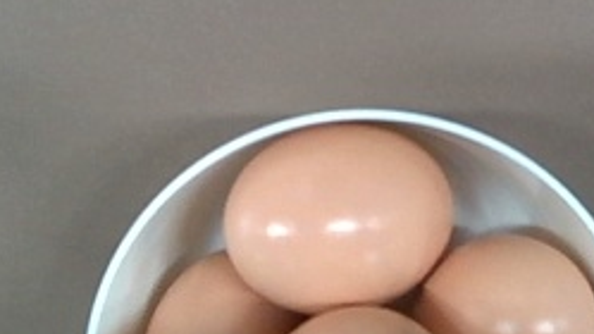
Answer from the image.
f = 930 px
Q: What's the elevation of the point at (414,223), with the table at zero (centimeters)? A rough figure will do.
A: 4 centimetres.
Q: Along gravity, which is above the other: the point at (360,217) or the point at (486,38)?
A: The point at (360,217).
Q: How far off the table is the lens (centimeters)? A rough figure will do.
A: 23 centimetres.
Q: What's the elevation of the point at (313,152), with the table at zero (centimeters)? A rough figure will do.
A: 4 centimetres.
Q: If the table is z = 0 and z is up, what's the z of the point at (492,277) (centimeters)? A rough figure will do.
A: 4 centimetres.
